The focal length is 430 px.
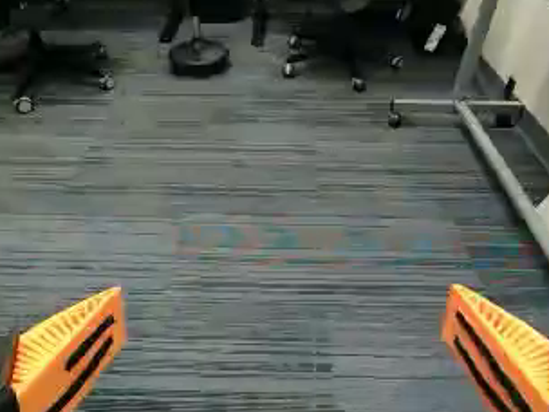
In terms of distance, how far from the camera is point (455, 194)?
1.543 meters

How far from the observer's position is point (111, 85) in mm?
2080

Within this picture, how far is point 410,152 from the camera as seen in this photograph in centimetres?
173.4

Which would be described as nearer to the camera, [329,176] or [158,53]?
[329,176]

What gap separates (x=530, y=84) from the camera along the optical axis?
179.8cm

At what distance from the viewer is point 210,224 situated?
141.6 centimetres

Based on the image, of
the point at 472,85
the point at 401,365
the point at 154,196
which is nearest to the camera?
the point at 401,365

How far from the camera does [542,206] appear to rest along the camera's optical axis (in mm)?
1394

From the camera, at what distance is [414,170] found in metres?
1.644

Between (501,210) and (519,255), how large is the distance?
0.675 feet

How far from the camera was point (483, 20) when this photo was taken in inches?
62.78

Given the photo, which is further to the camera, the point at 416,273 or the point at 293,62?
the point at 293,62

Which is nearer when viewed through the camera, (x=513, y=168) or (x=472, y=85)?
(x=513, y=168)

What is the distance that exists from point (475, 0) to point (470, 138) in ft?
3.227

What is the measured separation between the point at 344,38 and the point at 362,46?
10.61 inches

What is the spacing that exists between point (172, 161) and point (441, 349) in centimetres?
113.7

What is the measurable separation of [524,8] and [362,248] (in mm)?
1359

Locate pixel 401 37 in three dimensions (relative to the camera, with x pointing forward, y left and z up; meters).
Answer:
(2.652, -0.783, 1.047)

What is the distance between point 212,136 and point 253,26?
1.130m

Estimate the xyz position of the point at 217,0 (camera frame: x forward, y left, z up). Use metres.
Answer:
(2.687, 0.361, 1.290)

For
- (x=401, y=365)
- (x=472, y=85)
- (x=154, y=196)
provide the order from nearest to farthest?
(x=401, y=365) → (x=154, y=196) → (x=472, y=85)

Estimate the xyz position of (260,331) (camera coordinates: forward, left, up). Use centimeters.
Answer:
(113.3, 3.7, -32.8)

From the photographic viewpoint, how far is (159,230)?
1394 mm
